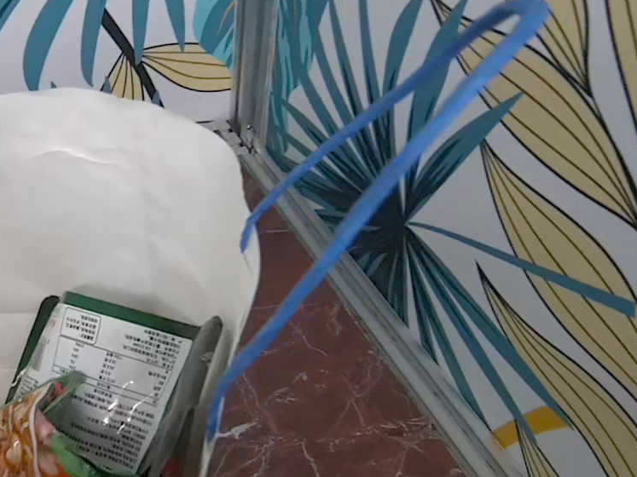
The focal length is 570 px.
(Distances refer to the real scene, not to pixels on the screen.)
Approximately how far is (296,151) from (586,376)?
14.45 inches

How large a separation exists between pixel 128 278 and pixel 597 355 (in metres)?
0.304

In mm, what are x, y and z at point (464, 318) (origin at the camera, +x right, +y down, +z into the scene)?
(110, 63, 545)

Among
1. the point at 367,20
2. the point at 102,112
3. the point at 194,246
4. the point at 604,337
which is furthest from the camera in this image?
the point at 367,20

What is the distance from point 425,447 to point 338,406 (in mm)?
65

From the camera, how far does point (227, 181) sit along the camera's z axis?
24.5cm

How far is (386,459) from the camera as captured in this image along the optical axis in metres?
0.468

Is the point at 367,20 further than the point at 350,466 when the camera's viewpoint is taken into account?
Yes

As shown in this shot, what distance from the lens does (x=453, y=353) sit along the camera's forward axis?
1.880 ft

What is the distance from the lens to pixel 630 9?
36.9 cm

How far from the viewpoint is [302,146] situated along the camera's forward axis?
69.7 centimetres

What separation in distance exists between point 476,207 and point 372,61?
15.0 centimetres

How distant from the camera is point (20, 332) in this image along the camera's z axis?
1.325 feet

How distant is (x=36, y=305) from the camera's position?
39.1 cm

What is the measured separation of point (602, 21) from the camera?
381mm

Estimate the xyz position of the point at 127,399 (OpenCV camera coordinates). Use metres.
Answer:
(-0.107, 0.086, 0.312)

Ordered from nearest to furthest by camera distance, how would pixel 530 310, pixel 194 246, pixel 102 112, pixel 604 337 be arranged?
pixel 102 112 → pixel 194 246 → pixel 604 337 → pixel 530 310

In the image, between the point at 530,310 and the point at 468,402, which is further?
the point at 468,402

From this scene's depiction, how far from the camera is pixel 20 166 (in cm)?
29.4

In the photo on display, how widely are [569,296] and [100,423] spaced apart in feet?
1.031

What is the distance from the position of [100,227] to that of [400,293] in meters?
0.347

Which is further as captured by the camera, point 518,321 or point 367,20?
point 367,20

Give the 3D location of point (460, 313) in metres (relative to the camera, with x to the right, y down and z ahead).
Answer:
(0.107, 0.060, 0.548)
